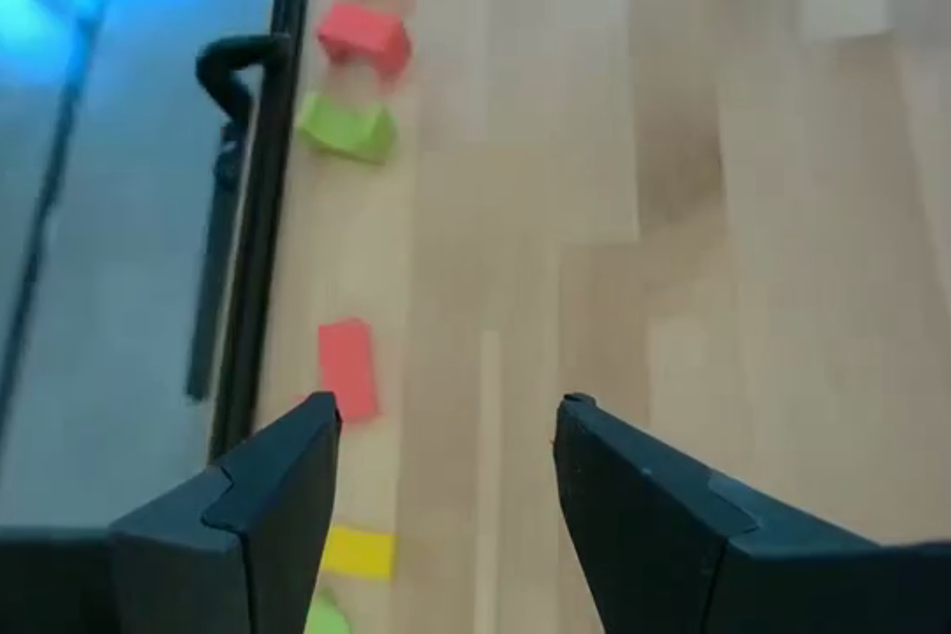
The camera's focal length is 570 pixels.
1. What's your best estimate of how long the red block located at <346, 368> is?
6.8 centimetres
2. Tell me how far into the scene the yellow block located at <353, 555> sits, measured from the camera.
32.6 centimetres
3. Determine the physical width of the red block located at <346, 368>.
3.4 centimetres
